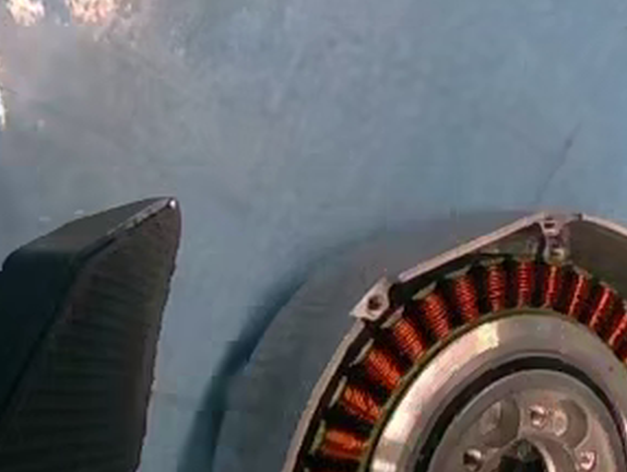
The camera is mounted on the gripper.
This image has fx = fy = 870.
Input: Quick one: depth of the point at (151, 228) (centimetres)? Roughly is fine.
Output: 10
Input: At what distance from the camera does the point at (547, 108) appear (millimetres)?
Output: 188
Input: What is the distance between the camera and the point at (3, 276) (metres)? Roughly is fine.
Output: 0.08
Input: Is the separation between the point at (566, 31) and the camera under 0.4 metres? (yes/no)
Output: yes
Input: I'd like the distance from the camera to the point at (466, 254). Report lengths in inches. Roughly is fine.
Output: 5
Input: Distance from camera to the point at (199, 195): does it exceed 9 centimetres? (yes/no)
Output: yes
